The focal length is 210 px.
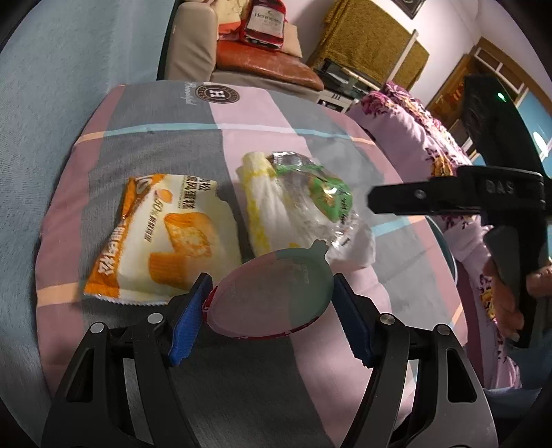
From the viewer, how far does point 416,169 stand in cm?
58.8

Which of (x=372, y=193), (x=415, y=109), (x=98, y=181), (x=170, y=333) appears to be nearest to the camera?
(x=170, y=333)

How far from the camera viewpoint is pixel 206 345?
0.431 ft

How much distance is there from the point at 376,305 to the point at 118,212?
276mm

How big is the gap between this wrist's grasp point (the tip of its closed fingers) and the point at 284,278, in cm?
2.6

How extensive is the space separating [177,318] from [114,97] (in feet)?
1.246

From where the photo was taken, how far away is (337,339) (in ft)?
0.546

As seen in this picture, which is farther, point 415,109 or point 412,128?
point 415,109

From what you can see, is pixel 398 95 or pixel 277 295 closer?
pixel 277 295

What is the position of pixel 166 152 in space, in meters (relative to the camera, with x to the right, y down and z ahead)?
(-0.118, -0.081, 0.210)

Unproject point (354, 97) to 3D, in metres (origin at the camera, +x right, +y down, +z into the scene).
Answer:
(0.703, -1.063, 1.435)

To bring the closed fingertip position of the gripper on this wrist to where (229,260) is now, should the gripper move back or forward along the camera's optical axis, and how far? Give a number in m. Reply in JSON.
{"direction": "forward", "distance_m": 0.020}

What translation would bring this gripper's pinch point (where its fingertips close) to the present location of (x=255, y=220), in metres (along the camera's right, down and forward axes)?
(-0.010, -0.037, 0.021)

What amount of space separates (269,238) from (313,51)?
1804 mm

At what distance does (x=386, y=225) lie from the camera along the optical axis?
0.928 feet

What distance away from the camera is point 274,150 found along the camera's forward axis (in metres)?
0.280

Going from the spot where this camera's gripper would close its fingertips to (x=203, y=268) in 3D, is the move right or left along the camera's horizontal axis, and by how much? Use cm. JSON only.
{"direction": "left", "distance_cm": 4.5}

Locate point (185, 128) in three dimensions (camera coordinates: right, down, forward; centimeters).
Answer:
(-11.1, -12.6, 24.3)

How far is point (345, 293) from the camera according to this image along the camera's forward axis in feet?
0.312

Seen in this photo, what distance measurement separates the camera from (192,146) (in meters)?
0.229

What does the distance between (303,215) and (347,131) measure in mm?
356

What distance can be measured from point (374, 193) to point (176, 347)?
0.452 feet

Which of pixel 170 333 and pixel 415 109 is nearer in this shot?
pixel 170 333

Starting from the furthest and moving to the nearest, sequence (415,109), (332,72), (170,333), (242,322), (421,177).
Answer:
(332,72) > (415,109) > (421,177) > (242,322) > (170,333)

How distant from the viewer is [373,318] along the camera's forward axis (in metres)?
0.075

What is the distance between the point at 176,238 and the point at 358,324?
0.425 ft

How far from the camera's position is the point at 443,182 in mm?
85
